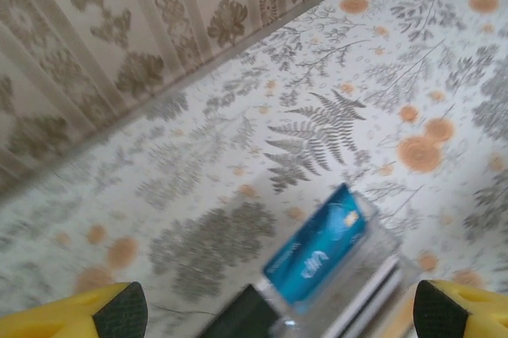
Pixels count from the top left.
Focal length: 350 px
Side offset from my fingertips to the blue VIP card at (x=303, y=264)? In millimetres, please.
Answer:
right: 19 millimeters
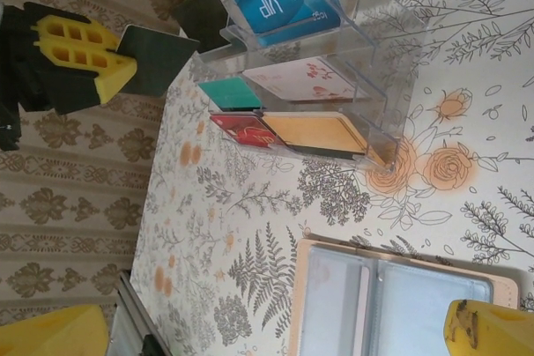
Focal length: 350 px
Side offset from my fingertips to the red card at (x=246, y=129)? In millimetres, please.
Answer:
left: 23 millimeters
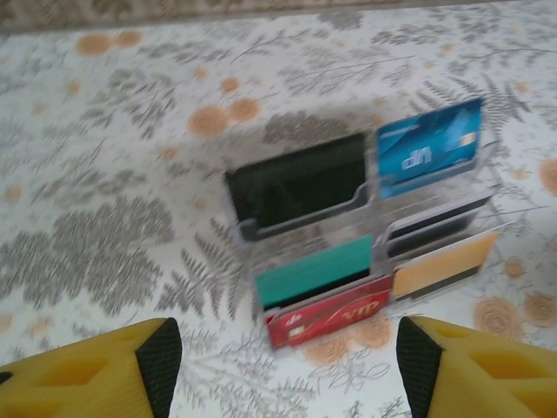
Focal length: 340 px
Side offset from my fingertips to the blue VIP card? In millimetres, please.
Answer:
right: 96 millimeters
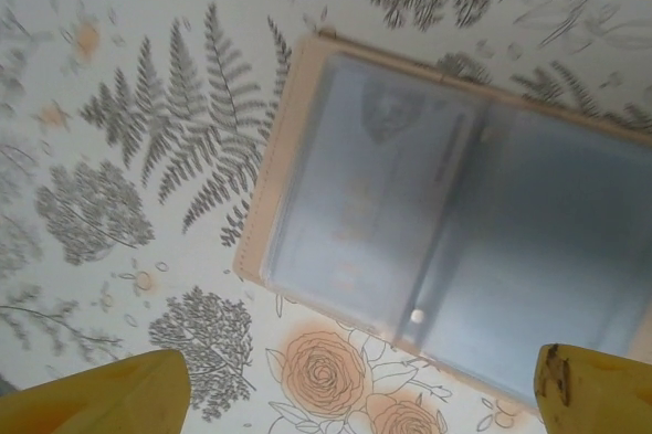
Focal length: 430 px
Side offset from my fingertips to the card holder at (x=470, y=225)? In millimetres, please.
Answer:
right: 39 millimeters
